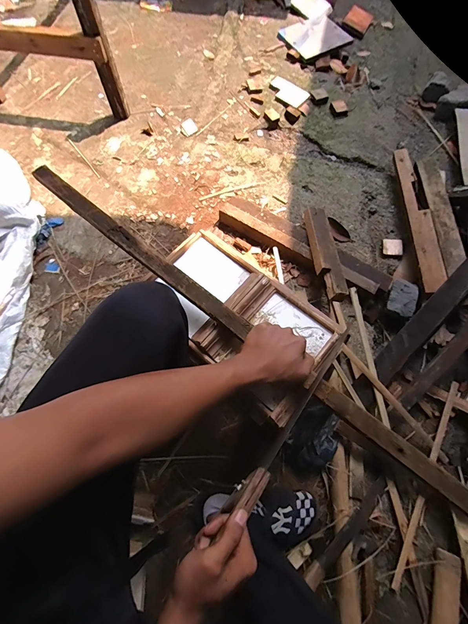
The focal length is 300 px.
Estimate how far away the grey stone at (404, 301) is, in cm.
86.9
